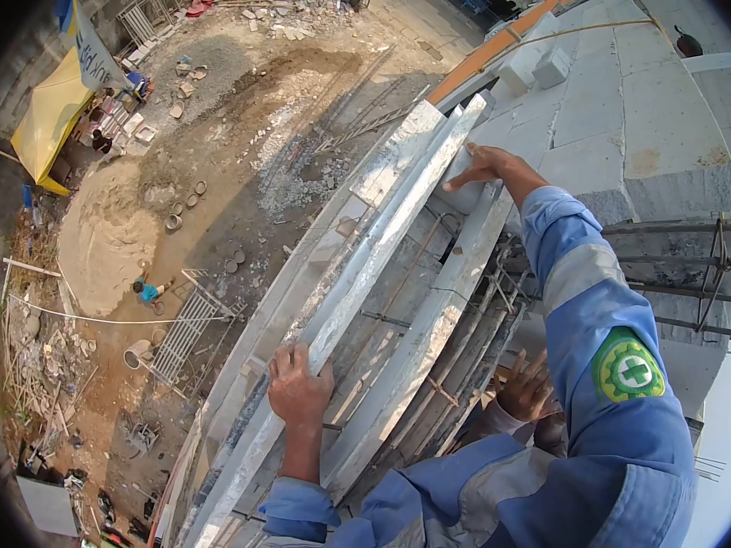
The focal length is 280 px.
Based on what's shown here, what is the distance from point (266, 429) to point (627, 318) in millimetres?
513

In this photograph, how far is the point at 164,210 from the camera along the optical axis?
14.333 ft

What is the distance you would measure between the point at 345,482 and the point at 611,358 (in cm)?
43.3

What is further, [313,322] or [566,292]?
[313,322]

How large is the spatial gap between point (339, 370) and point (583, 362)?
448 millimetres

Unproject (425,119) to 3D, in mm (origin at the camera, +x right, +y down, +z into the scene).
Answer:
(135, -356, 565)

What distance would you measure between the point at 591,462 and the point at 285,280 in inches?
122.77

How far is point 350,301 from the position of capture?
45.1cm

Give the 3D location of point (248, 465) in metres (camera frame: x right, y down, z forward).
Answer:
(-0.220, 0.352, 0.395)

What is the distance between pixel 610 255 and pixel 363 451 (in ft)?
1.419

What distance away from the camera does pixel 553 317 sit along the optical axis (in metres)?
0.203

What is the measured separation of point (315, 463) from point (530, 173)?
0.531 m

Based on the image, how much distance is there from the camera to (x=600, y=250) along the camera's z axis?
18.8cm

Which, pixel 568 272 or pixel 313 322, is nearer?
pixel 568 272

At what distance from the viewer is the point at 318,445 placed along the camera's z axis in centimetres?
37.0

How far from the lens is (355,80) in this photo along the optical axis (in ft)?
17.669

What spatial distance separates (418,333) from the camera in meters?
0.472

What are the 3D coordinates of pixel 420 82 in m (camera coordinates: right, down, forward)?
(1.307, -4.787, 5.697)

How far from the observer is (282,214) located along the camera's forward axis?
5.526 m

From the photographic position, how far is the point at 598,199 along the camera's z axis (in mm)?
294
